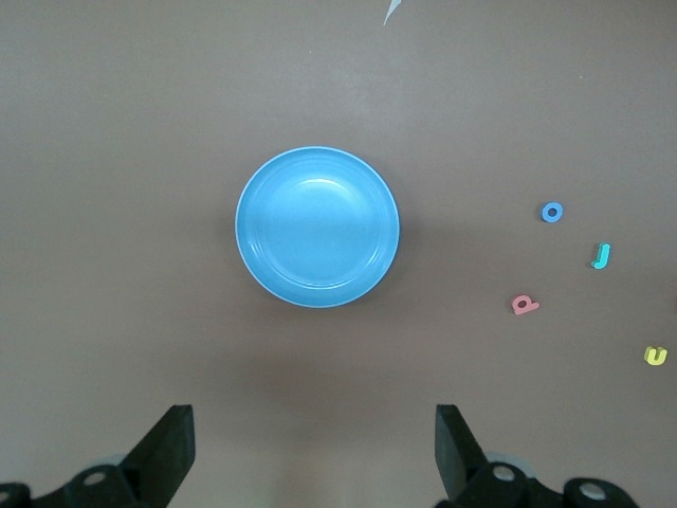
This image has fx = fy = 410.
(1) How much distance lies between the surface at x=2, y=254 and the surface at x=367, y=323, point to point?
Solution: roughly 49.4 centimetres
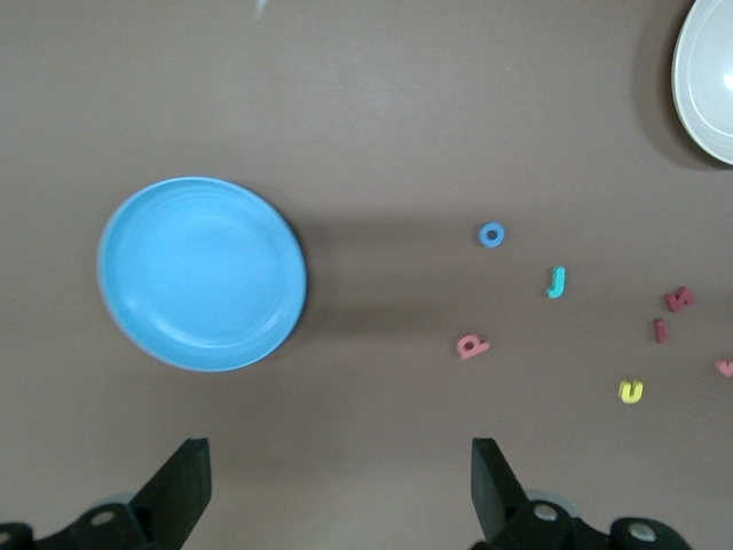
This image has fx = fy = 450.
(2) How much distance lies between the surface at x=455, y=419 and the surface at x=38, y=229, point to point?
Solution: roughly 48.7 centimetres
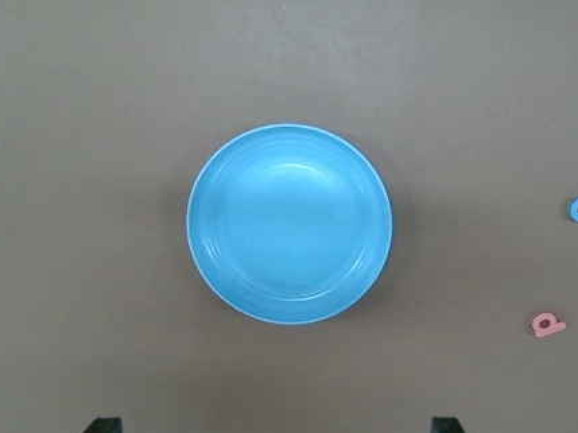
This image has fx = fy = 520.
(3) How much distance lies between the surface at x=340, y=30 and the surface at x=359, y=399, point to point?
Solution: roughly 38.2 centimetres
